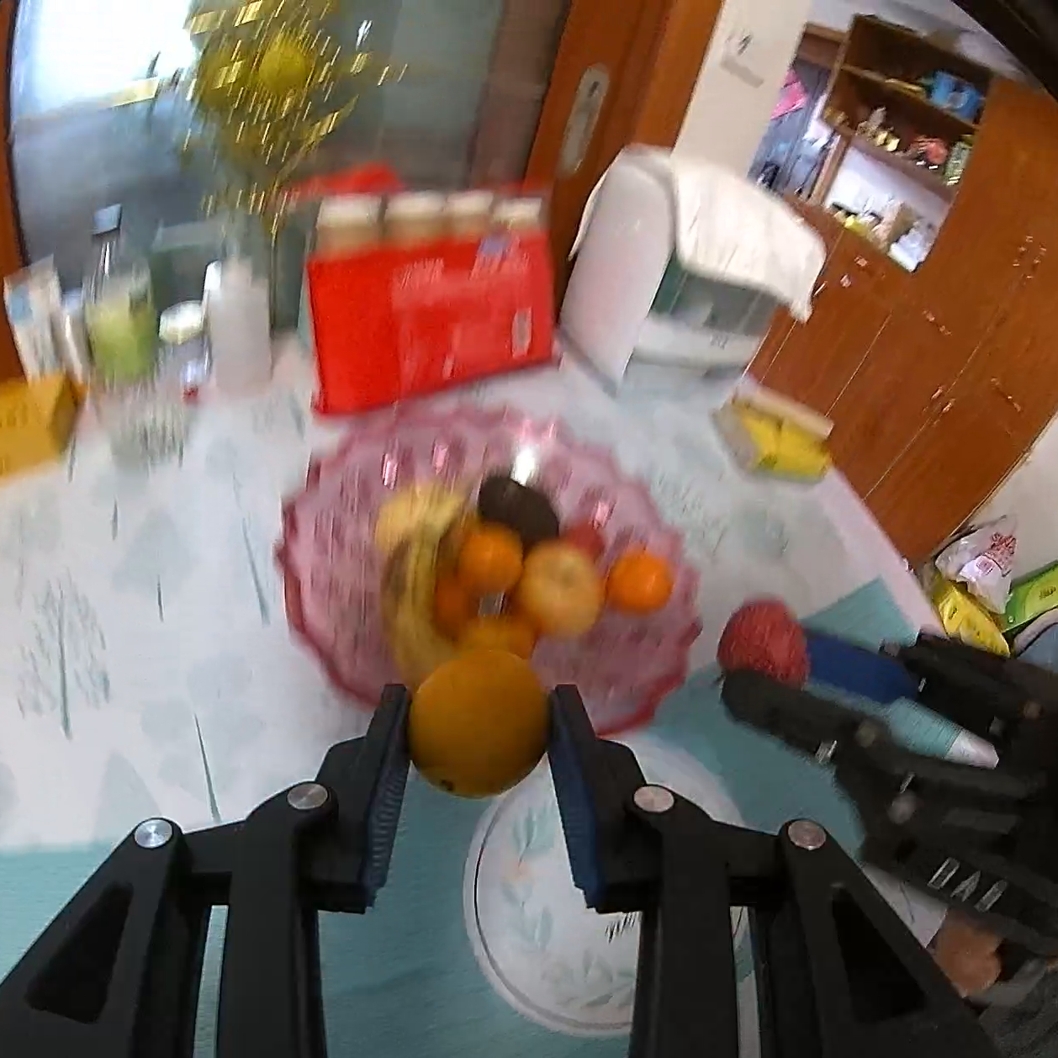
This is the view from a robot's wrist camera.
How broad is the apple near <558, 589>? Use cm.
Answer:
5.6 cm or so.
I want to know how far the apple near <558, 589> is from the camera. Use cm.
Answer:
That's 31.8 cm.
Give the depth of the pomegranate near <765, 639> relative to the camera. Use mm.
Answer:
I'd say 137 mm.
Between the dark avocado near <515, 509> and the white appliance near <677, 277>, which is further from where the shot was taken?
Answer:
The white appliance is deeper.
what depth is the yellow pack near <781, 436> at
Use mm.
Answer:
511 mm.
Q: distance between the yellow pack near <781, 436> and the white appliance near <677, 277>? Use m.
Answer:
Roughly 0.219 m.
